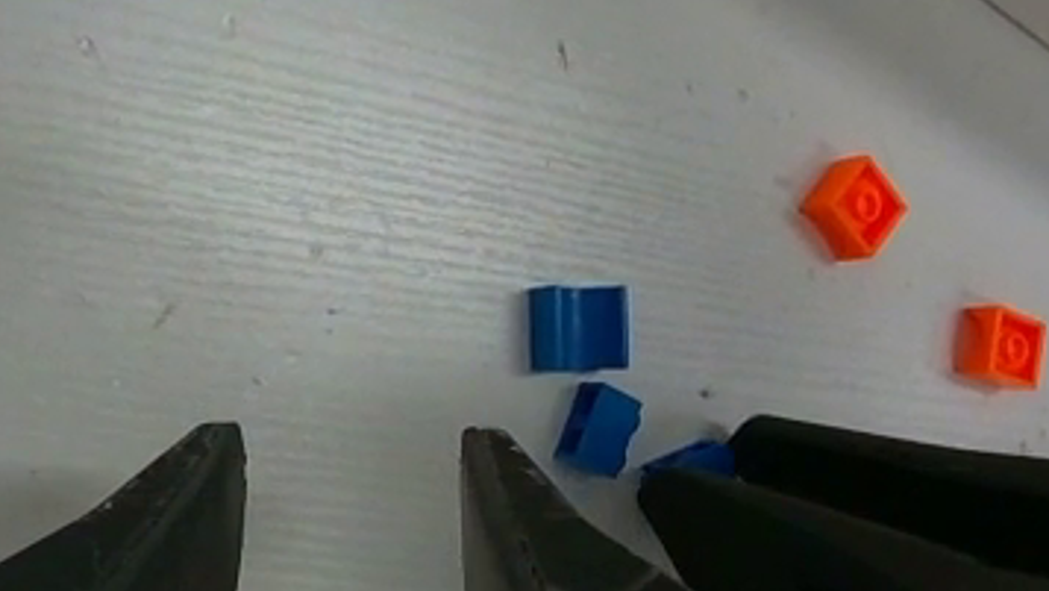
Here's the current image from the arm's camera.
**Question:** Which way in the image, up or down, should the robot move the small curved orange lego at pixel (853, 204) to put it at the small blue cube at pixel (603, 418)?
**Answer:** down

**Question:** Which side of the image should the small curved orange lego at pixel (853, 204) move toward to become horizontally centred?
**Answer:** left

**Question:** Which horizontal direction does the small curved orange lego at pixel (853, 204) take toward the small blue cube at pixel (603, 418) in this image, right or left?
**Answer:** left

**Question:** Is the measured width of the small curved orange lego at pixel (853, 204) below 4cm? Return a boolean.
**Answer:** true

